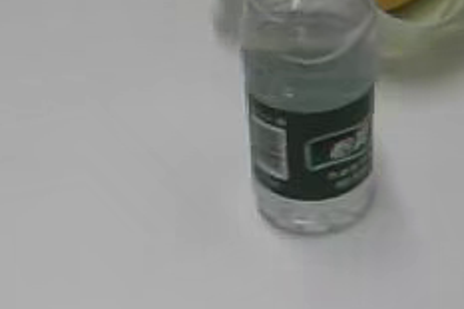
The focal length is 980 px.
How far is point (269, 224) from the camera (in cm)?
48.4
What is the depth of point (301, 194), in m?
0.46
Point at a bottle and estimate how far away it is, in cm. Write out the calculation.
Position in the image: (309, 58)
Edges: (241, 46), (373, 46)
Size in pixels = 373 - 241 = 132 px
True size ~ 5.5 cm
Distance from the camera = focal length * true size / size in pixels = 980 * 5.5 / 132 = 40.8 cm
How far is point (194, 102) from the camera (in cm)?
55.8
